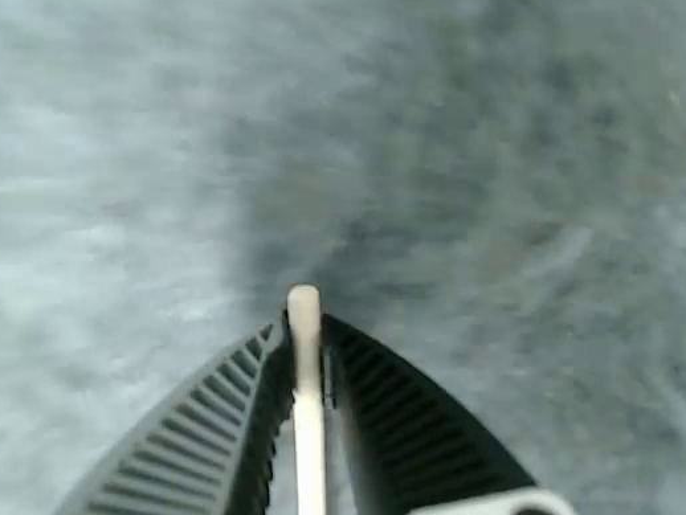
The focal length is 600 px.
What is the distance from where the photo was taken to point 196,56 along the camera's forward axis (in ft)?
0.36

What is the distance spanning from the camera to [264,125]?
11.4 centimetres

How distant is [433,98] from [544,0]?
0.03 m

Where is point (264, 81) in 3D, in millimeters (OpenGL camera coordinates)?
(-14, 32, -111)

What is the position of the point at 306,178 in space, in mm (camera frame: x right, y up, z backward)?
(-7, 15, -116)

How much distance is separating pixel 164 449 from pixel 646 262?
95 millimetres

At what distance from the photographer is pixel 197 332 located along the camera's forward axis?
0.13 metres

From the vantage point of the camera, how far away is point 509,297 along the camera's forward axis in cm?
12.1

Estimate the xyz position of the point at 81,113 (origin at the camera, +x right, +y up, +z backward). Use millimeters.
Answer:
(-50, 27, -116)

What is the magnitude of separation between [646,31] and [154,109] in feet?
0.29

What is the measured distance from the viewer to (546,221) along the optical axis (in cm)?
11.6

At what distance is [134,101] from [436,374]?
82 mm

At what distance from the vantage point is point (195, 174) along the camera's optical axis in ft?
0.39

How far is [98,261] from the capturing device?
0.12 meters

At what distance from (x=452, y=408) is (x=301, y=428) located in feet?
0.14

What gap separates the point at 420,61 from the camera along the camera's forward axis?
0.11 metres

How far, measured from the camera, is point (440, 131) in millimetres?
112

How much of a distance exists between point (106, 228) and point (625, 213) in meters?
0.10
